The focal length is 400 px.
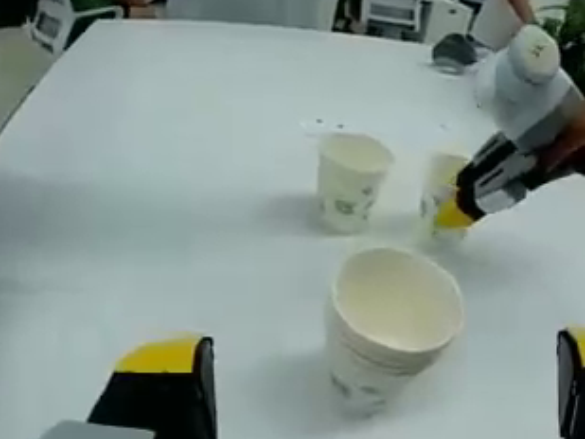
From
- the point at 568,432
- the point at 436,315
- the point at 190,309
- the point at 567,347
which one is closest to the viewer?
the point at 568,432

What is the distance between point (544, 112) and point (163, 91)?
0.579 meters

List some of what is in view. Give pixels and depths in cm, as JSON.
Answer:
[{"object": "table", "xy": [108, 212], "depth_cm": 39.6}]

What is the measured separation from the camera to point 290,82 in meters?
0.729

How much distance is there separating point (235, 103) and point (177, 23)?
53.8 cm

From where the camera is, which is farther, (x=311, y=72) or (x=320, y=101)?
(x=311, y=72)

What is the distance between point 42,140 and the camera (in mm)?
473

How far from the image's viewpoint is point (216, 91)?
25.78 inches

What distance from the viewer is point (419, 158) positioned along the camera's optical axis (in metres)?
0.562

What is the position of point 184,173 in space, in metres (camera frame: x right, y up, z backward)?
(-0.130, 0.051, -0.465)

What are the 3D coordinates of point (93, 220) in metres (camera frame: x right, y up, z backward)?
(-0.209, -0.008, -0.383)

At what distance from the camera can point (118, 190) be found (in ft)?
1.392

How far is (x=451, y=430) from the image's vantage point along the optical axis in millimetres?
253

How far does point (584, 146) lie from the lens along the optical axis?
9.80 inches

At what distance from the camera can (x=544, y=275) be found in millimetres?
384

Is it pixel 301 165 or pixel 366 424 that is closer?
pixel 366 424

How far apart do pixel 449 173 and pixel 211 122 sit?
35.0 centimetres

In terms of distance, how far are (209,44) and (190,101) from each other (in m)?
0.320
